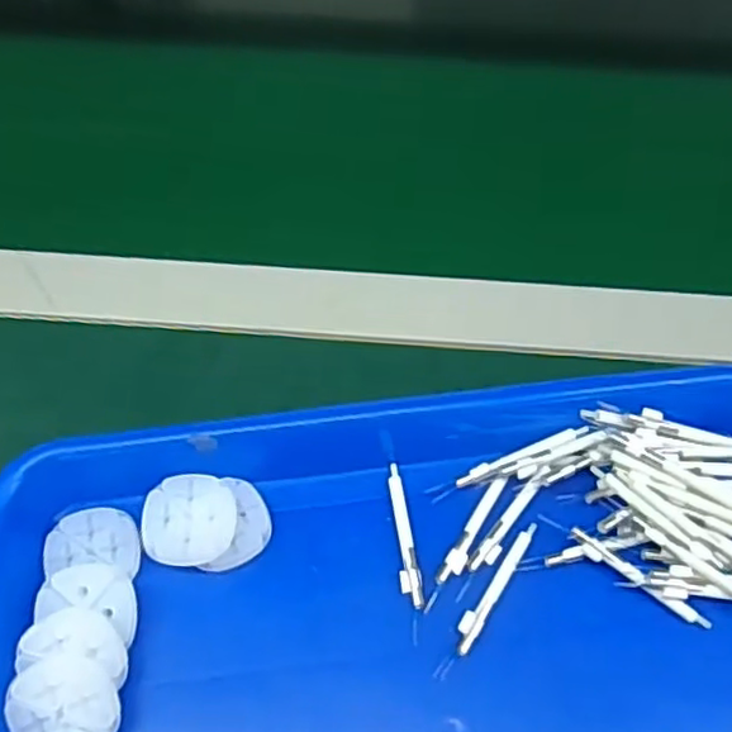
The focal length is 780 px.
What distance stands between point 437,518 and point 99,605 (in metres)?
0.131

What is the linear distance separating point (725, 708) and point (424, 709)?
4.35 inches

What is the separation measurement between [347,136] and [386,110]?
0.166 feet

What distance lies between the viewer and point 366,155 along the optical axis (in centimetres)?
87.0

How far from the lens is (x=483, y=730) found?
0.914ft

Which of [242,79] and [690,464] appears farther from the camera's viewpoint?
[242,79]

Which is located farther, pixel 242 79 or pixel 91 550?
pixel 242 79

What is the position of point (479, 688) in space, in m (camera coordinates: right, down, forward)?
(0.041, 0.117, 0.283)

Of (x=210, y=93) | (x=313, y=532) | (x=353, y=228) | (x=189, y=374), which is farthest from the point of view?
(x=353, y=228)

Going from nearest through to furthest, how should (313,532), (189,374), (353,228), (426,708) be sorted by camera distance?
(426,708)
(313,532)
(189,374)
(353,228)

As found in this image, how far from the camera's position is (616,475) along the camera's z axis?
0.311m

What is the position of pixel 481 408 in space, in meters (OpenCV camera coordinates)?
(0.052, 0.019, 0.348)

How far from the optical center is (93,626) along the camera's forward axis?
0.277 meters

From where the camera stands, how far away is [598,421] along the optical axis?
12.86 inches

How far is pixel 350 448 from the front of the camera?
0.333 m

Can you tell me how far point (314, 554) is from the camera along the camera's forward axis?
309 mm

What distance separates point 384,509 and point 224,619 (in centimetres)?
7.5

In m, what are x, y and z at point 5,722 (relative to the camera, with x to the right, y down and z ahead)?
(-0.119, 0.118, 0.260)

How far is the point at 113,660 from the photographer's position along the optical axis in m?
0.272

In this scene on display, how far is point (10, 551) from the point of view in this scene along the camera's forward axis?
289mm

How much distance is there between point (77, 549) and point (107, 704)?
0.201ft

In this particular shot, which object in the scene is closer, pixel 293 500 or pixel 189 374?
pixel 293 500

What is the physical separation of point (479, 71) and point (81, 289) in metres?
0.617
